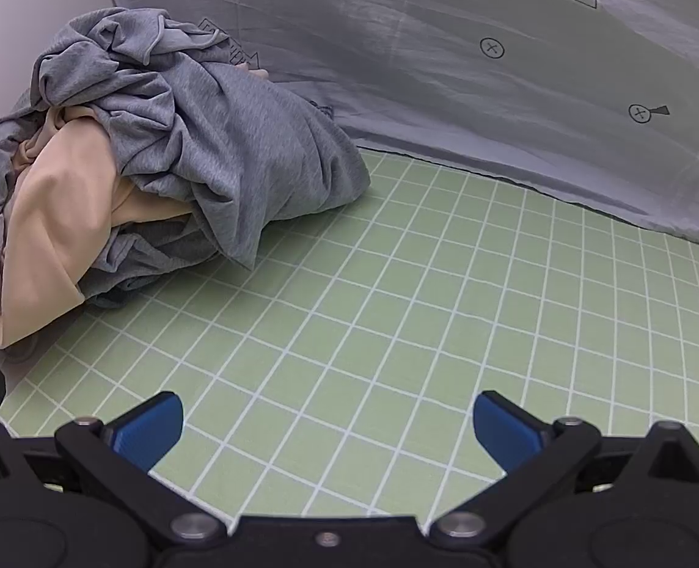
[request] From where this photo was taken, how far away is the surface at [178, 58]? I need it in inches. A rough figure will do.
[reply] 14
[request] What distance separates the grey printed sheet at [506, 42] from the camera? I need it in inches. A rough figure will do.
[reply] 18
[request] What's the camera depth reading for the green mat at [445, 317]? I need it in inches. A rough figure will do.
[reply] 16
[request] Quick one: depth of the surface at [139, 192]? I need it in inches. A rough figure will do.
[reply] 14
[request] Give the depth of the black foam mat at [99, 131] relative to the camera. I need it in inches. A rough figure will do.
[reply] No black foam mat visible.
